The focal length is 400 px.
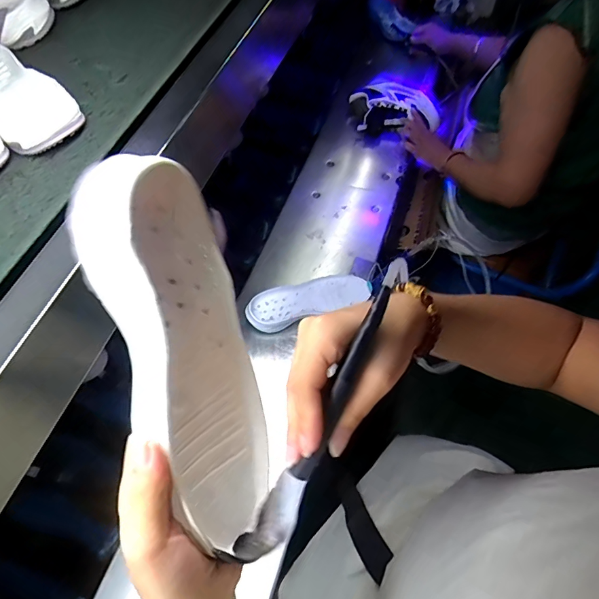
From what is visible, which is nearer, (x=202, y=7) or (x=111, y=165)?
(x=111, y=165)

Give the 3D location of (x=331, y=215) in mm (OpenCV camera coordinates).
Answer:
(68, -177, 846)

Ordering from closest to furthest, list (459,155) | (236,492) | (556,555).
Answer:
1. (556,555)
2. (236,492)
3. (459,155)

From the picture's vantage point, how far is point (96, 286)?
0.696ft

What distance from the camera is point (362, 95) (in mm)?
886

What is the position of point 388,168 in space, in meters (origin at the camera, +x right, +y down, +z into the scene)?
(0.198, -0.291, 0.892)

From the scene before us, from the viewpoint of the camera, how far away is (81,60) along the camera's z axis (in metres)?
0.47

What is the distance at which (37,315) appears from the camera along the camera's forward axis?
0.31m

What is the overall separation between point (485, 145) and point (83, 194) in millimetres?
797

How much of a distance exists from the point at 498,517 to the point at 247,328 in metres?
0.51

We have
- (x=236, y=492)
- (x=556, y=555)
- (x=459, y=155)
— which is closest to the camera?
(x=556, y=555)

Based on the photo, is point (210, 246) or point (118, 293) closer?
point (118, 293)

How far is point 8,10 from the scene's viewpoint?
45.1cm

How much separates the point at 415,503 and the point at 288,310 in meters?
0.38

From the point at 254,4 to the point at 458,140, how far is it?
1.945 ft

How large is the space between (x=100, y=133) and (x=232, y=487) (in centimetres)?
36.2

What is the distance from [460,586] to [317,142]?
0.92 metres

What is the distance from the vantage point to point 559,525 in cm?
21.5

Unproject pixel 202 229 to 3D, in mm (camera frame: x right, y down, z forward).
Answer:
(-63, -46, 260)

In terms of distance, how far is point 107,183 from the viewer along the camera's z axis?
21.3 centimetres

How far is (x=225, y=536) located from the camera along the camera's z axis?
22.9 cm

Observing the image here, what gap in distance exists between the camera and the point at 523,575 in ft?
0.68

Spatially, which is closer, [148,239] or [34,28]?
[148,239]
